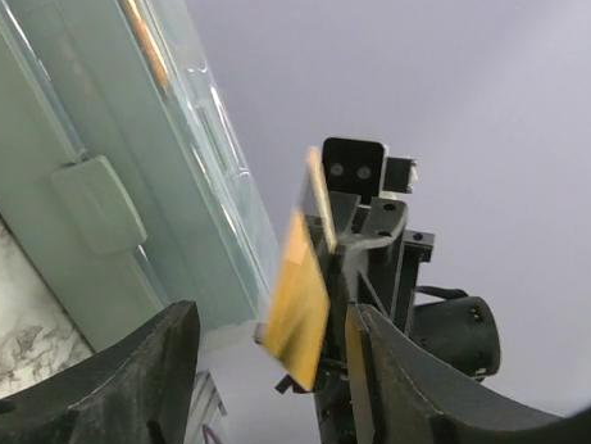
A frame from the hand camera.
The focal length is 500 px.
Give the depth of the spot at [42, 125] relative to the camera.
About 0.429 meters.
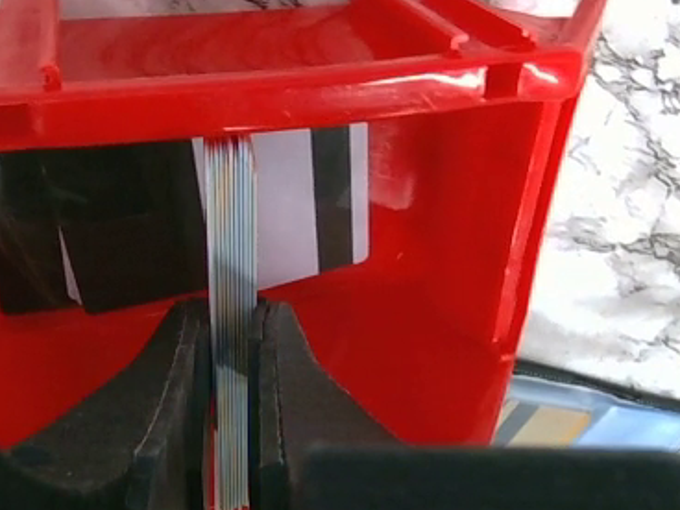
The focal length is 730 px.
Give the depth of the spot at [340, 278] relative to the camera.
About 0.250 meters.
